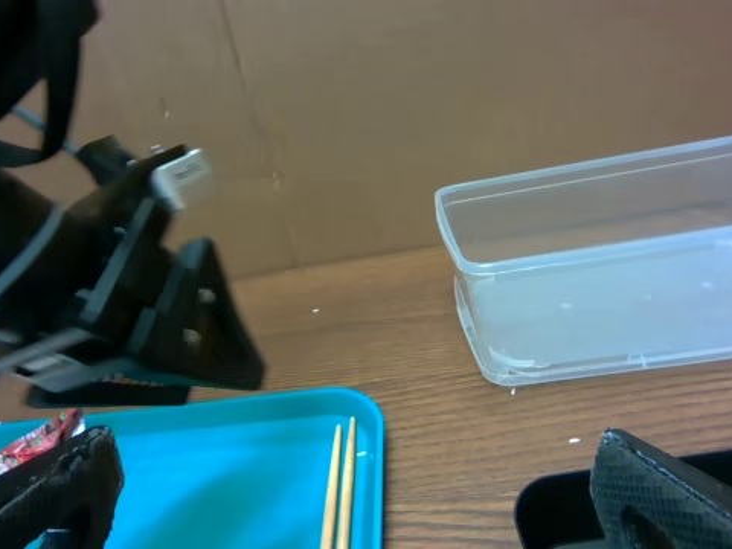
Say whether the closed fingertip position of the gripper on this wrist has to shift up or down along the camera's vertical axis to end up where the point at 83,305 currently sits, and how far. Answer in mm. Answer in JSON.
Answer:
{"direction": "up", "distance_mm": 23}

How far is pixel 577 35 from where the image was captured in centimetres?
51.8

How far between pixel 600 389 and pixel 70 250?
34.0cm

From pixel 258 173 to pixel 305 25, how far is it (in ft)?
0.574

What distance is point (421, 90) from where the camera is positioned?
54.9 cm

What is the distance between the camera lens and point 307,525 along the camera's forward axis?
0.968ft

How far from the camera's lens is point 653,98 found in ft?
1.784

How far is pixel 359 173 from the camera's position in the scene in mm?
595

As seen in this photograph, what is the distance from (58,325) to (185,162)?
0.110 meters

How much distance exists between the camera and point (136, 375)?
0.629 feet

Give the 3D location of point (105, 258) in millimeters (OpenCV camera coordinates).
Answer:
(-103, -6, 193)

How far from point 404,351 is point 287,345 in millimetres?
121

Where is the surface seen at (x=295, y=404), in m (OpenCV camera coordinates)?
(-0.055, 0.101, 0.383)

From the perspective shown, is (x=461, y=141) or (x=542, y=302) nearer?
(x=542, y=302)

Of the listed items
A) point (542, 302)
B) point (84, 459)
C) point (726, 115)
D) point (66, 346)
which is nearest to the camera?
point (84, 459)

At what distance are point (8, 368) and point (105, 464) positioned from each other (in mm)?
143

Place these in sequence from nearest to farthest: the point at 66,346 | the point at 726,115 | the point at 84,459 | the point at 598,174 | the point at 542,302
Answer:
the point at 84,459 < the point at 66,346 < the point at 542,302 < the point at 598,174 < the point at 726,115

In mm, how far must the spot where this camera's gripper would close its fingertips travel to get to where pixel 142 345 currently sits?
114

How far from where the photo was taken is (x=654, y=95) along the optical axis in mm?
542

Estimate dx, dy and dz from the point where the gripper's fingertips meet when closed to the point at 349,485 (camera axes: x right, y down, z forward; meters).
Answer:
(-0.008, 0.099, 0.218)

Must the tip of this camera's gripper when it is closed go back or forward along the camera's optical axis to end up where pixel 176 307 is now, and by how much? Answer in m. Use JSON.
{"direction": "forward", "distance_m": 0.099}

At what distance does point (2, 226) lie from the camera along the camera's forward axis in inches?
6.55

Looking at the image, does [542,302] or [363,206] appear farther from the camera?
[363,206]

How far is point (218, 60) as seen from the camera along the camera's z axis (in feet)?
1.772

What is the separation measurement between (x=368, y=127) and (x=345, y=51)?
0.278 ft

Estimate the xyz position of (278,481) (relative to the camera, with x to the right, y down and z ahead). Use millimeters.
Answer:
(-59, 139, 330)
